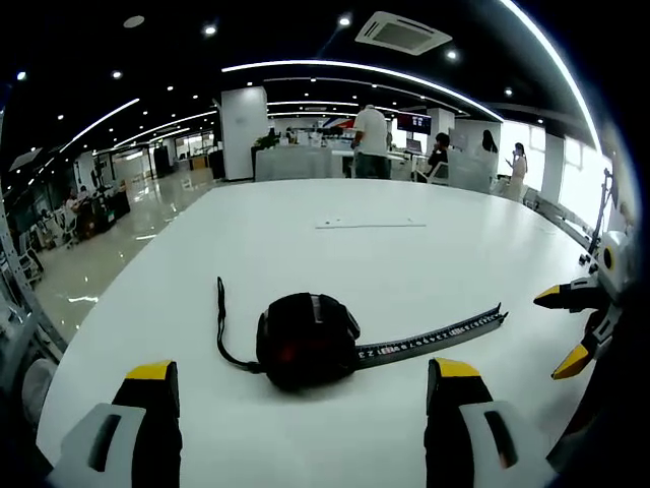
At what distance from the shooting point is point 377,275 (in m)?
0.331

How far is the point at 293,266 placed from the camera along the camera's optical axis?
35.1cm

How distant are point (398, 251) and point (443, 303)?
5.90 inches

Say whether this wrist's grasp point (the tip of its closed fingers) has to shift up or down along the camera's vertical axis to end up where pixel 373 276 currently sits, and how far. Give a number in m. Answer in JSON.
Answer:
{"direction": "up", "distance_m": 0.030}

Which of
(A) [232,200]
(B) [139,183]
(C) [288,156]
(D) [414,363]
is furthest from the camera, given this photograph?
(B) [139,183]

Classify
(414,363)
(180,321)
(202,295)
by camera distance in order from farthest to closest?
(202,295), (180,321), (414,363)

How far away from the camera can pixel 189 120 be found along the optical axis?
14.706 ft

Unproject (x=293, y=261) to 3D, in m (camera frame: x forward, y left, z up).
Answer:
(0.365, 0.036, -0.007)

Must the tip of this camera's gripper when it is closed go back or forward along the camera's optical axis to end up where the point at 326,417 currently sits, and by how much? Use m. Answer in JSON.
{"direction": "forward", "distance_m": 0.035}

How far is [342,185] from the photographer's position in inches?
34.33

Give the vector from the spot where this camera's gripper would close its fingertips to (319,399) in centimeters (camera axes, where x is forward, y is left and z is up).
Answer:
(5.2, -0.1, -7.1)

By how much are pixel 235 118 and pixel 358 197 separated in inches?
209.49

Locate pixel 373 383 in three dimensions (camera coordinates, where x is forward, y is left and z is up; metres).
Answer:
(0.178, -0.057, -0.122)

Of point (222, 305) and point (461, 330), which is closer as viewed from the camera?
point (461, 330)

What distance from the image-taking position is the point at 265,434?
0.439 feet

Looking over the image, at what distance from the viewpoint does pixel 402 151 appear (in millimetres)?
3886

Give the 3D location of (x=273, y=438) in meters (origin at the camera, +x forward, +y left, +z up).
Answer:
(0.131, 0.034, -0.152)

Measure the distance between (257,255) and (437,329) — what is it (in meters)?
0.314

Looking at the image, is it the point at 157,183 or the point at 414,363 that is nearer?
the point at 414,363

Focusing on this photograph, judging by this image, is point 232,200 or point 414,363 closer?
point 414,363

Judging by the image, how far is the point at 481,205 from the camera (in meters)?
0.767

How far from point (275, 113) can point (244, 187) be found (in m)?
5.853

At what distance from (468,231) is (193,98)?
629.2 centimetres

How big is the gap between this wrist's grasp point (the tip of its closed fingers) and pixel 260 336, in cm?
6.7

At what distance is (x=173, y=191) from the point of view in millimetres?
3942

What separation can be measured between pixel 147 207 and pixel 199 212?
13.736 ft

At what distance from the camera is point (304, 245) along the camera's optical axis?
41.5cm
